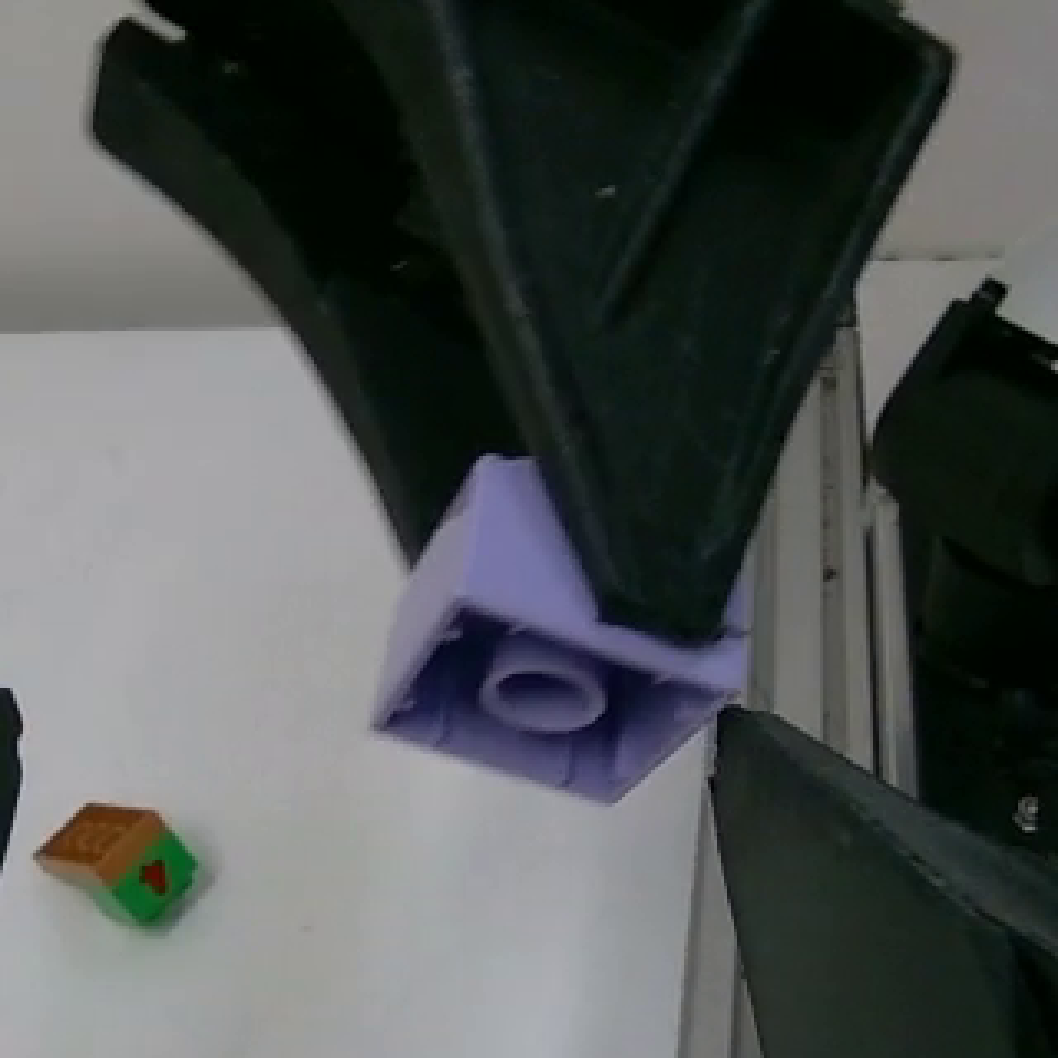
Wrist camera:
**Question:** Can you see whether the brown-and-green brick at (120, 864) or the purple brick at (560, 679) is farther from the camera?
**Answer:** The brown-and-green brick.

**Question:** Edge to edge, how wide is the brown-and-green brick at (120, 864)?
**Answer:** Approx. 1.4 inches.

